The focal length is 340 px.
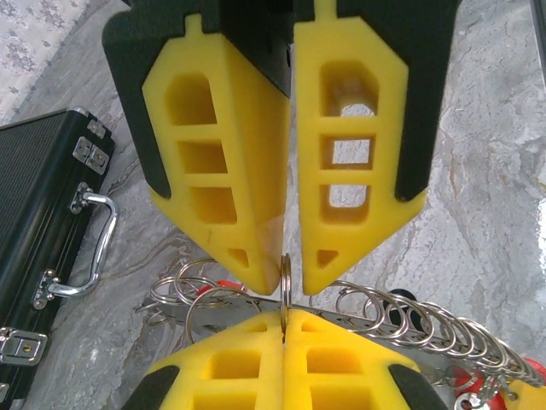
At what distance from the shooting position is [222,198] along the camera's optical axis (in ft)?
0.27

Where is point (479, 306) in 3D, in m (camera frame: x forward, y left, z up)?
(0.203, -0.124, -0.062)

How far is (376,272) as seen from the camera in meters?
0.23

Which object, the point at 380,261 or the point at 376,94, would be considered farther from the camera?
the point at 380,261

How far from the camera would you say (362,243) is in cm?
7.2

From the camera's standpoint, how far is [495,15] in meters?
0.30

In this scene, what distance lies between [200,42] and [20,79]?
0.70 m

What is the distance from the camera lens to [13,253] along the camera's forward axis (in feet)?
0.94

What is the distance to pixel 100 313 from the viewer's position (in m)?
0.30

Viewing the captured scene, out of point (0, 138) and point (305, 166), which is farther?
point (0, 138)

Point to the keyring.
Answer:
[286, 278]

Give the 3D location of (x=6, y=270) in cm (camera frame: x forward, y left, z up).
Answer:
(27.9, 22.8, -5.5)

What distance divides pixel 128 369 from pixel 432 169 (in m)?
0.29

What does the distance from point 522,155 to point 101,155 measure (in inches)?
15.59

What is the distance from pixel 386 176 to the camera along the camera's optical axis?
65 millimetres

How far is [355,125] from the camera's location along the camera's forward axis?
62mm

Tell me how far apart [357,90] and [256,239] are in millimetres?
40

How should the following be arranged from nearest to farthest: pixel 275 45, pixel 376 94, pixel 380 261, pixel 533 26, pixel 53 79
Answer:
pixel 376 94, pixel 275 45, pixel 380 261, pixel 533 26, pixel 53 79
